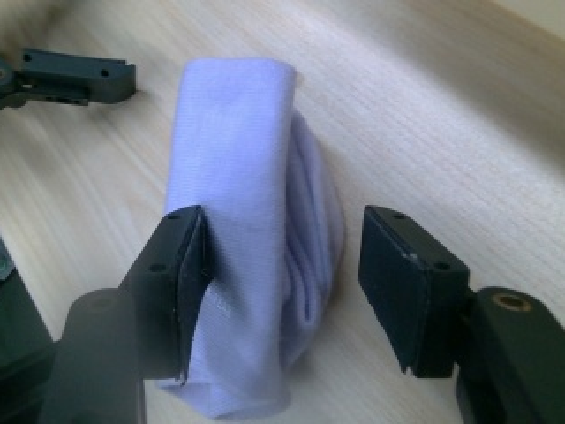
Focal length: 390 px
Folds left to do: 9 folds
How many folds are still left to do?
9 folds
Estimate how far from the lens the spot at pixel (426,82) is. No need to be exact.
around 12 cm
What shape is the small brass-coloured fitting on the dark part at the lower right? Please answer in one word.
Round
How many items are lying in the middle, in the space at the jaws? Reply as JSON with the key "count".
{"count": 1}
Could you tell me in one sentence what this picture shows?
A folded lavender cloth lies on a pale wood-grain surface between the black jaws of a gripper, with another dark mechanical part at the upper left.
